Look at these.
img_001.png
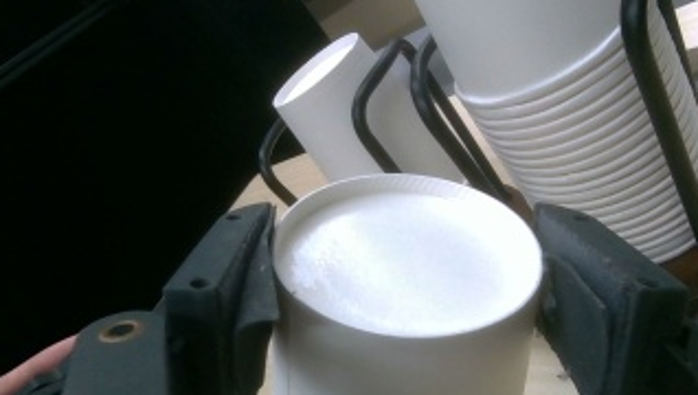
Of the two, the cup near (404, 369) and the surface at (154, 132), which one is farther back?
The surface at (154, 132).

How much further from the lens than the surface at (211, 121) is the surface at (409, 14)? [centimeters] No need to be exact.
32 cm.

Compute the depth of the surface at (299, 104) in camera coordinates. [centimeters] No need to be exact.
22 cm.

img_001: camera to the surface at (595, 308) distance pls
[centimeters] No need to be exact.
7 cm.

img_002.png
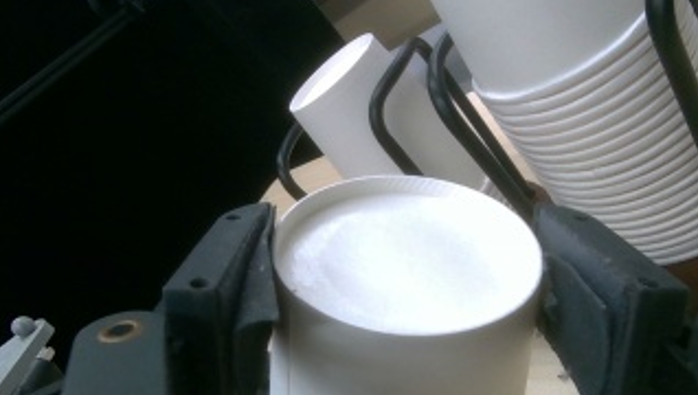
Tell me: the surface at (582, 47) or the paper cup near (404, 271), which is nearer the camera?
The paper cup near (404, 271).

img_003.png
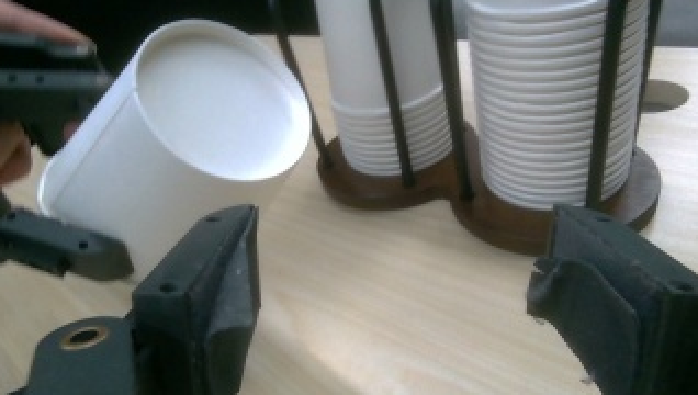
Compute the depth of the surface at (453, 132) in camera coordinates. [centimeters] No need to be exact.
24 cm.

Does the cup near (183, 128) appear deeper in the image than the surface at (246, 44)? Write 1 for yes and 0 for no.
0

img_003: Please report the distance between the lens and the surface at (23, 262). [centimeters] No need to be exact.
16 cm.

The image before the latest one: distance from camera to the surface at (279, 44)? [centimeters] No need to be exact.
141 cm.

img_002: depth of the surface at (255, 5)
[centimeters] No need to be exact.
136 cm.

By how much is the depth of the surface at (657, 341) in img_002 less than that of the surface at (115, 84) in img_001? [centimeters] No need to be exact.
124 cm.

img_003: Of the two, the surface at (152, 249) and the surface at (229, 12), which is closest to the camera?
The surface at (152, 249).

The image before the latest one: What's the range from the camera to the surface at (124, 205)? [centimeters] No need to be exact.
126 cm.

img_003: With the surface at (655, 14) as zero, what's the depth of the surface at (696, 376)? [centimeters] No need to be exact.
-14 cm.

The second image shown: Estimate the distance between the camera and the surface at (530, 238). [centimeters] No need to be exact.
9 cm.

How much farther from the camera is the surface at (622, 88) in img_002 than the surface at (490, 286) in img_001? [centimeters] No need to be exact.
7 cm.

